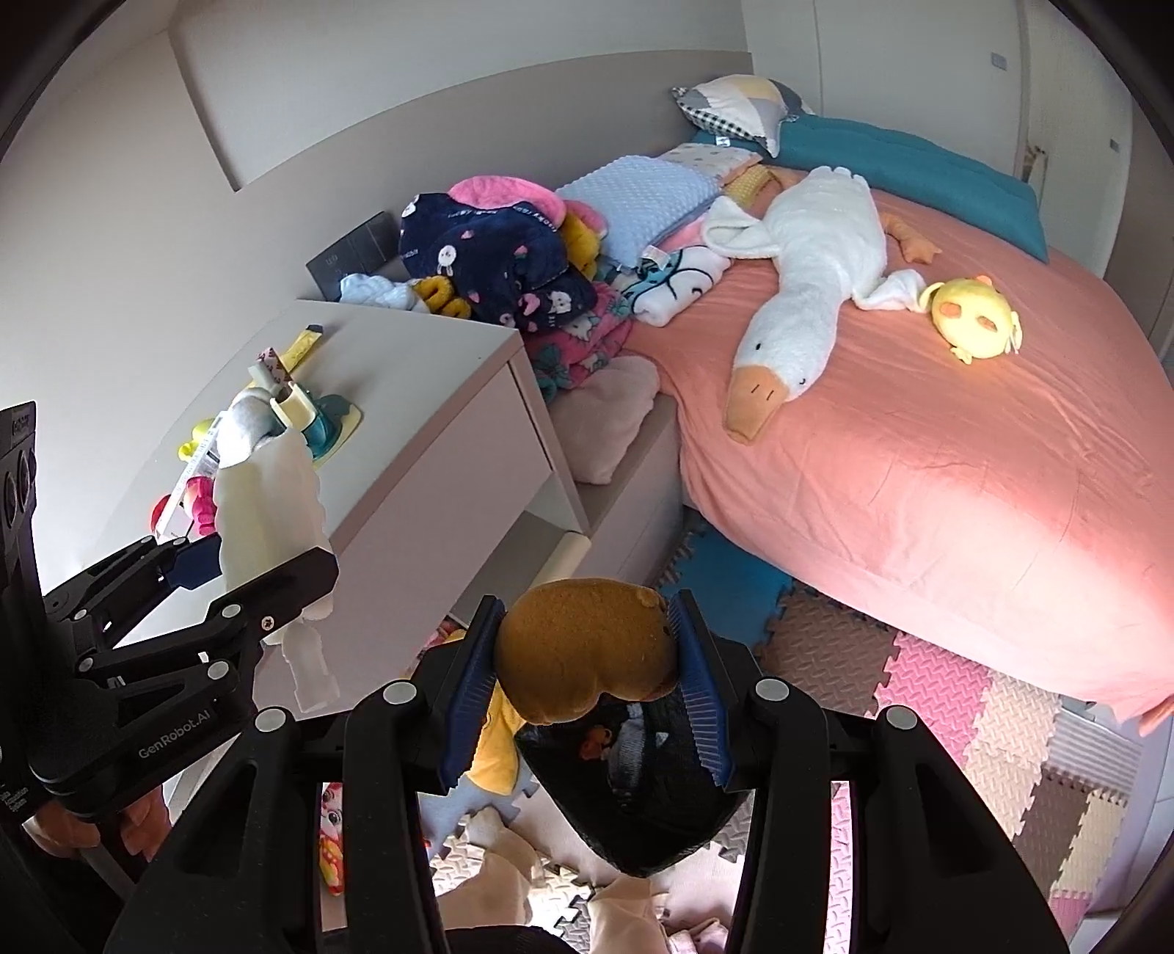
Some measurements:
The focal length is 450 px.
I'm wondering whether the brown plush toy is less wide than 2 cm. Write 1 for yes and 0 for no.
0
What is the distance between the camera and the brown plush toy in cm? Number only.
10.0
